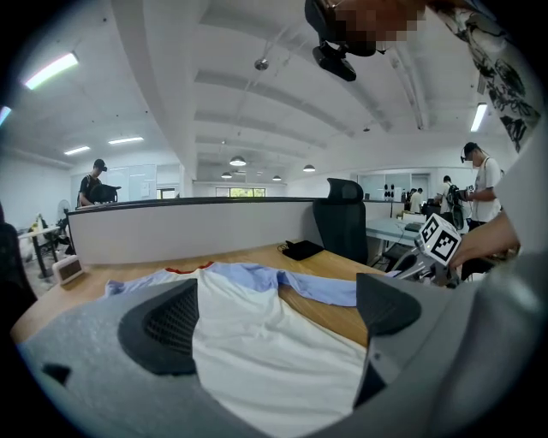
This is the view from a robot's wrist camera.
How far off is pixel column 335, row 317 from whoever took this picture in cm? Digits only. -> 23
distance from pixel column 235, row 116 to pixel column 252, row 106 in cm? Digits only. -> 74
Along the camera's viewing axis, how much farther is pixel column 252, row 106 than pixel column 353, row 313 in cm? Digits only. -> 277
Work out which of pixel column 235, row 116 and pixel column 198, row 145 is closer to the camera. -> pixel column 235, row 116
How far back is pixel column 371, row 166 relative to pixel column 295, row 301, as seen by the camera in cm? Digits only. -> 412
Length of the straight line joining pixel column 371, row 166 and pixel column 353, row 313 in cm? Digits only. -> 593
